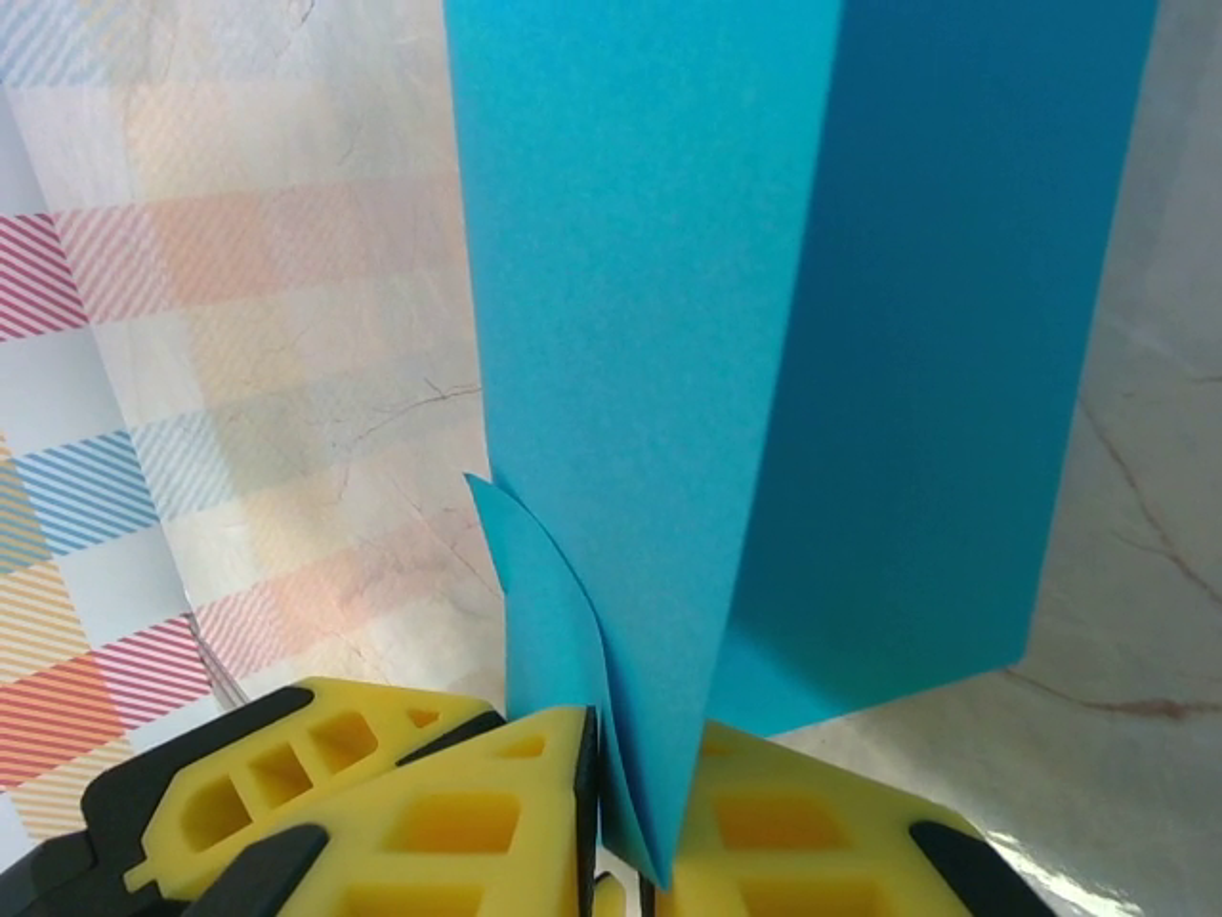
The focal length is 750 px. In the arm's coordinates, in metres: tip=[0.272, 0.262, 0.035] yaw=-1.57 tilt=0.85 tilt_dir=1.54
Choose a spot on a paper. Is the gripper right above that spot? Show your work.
Paper: at (821, 486)
Spot straight below the gripper: (748, 653)
Gap right in the picture ~ 0.015 m
Gap up in the picture ~ 0.036 m
Picture right, in the arm's axes = (cos(yaw), sin(yaw)) = (cos(-1.57), sin(-1.57)) = (0.001, -1.000)
Picture up, in the arm's axes = (-sin(yaw), cos(yaw)) = (1.000, 0.001)
Move = gap right * picture right + gap up * picture up = 0.015 * (0.001, -1.000) + 0.036 * (1.000, 0.001) = (0.036, -0.015) m
Target = tip + move = (0.272, 0.262) + (0.036, -0.015) = (0.308, 0.247) m
Length of the move = sqrt(0.036**2 + (-0.015)**2) = 0.039 m
Lined up (within 0.02 m)? 0.039 >= 0.02, so no
